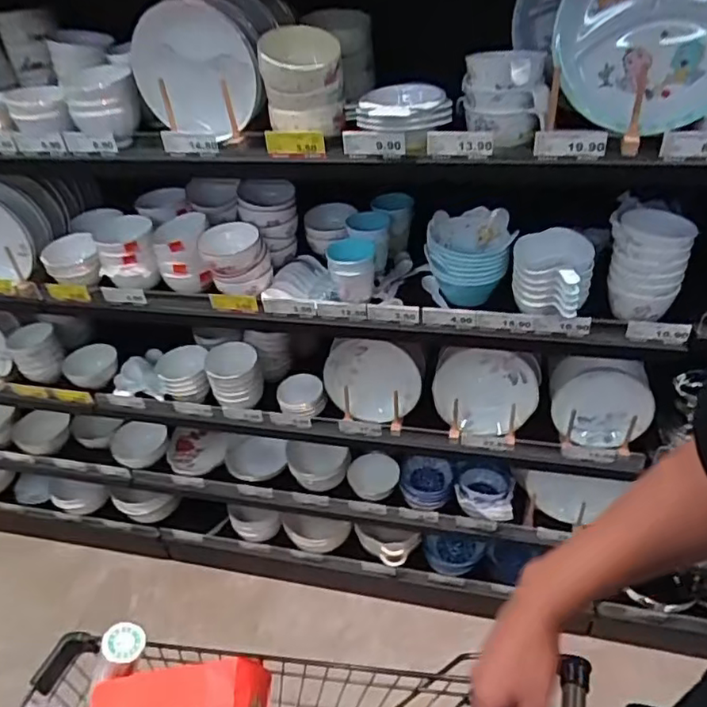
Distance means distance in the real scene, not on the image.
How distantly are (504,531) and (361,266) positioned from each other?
2.407 feet

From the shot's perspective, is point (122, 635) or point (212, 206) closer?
point (122, 635)

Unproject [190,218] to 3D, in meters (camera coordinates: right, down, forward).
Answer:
(-0.323, -0.268, 1.171)

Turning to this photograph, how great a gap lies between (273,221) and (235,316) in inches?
8.08

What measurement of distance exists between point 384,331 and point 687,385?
65.0 cm

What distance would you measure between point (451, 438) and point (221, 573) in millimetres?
965

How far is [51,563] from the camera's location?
72.99 inches

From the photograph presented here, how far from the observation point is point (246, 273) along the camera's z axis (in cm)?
108.0

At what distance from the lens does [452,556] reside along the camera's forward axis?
153.1 cm

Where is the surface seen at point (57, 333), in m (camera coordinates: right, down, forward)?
(-0.732, -0.050, 1.458)

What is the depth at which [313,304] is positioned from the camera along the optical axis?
1078mm

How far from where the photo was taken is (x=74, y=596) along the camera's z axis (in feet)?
5.73

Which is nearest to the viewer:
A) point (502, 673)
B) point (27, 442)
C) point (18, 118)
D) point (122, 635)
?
point (502, 673)

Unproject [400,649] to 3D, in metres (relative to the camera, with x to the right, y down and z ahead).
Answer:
(0.132, 0.826, 1.645)

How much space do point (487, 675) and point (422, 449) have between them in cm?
69.4

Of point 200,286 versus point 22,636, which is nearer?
point 200,286

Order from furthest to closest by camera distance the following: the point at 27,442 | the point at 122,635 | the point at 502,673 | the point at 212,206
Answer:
the point at 27,442 → the point at 212,206 → the point at 122,635 → the point at 502,673

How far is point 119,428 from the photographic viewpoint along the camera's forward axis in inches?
61.32

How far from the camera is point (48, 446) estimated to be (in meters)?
1.61

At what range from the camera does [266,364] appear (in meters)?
1.36

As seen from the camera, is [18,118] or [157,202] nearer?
[18,118]

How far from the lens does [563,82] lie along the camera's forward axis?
883mm

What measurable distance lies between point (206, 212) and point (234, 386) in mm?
365
